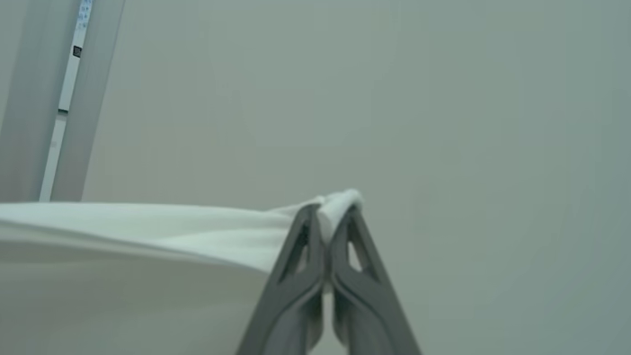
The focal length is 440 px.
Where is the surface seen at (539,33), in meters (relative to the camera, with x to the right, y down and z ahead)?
(0.235, -0.151, 0.464)

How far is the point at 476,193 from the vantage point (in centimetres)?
45.7

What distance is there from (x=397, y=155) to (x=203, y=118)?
0.201 m

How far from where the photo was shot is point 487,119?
45.9 cm

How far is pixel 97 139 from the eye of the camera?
17.66 inches

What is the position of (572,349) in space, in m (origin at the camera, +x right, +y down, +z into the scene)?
(0.267, 0.179, 0.458)

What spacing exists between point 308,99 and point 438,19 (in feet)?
0.519

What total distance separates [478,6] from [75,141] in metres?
0.439

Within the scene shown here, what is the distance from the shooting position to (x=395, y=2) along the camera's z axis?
45.9 centimetres

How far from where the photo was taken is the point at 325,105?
0.454 metres

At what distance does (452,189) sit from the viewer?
457 millimetres

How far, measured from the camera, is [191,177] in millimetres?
450

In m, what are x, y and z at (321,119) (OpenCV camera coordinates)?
(0.006, -0.059, 0.454)

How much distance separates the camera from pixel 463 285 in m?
0.455

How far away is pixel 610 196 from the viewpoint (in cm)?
46.3

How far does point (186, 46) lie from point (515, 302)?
427 millimetres

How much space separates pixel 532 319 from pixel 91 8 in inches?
21.88

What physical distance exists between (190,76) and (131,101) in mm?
64
